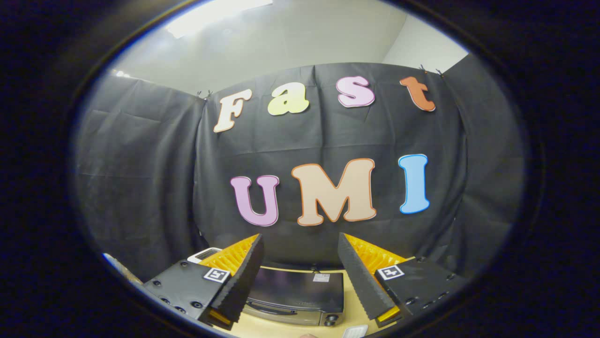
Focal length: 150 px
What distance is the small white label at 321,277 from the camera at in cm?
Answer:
Roughly 45.0 cm.
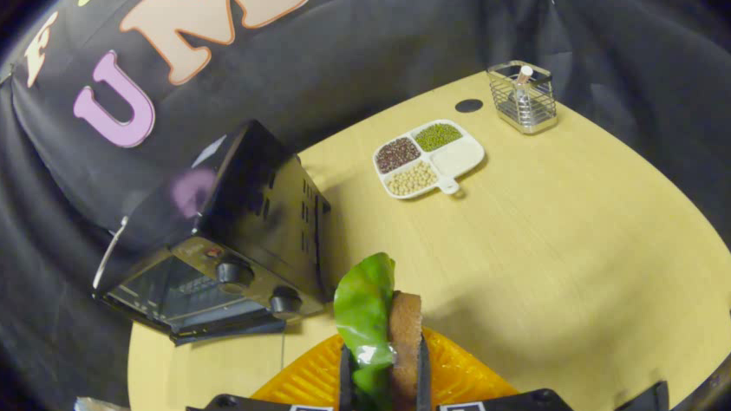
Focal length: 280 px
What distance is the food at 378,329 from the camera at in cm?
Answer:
Roughly 11.0 cm.
